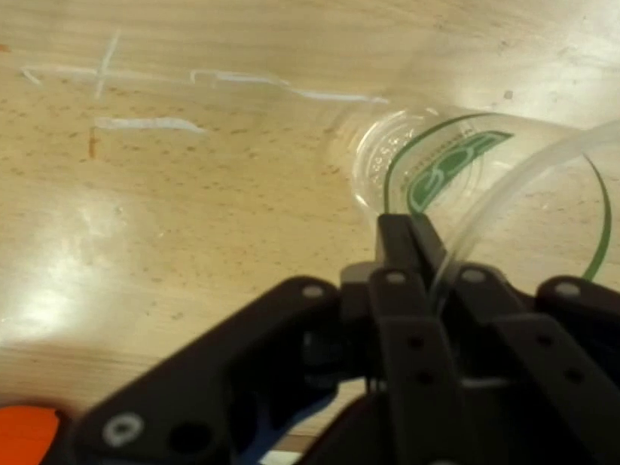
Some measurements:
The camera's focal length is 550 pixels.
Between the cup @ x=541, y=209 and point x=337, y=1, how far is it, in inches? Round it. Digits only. 5
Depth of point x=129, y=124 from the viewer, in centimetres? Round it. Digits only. 22
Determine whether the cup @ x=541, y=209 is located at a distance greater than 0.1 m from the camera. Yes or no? Yes
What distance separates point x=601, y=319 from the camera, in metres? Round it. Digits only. 0.11
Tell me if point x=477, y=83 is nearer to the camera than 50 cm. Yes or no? Yes
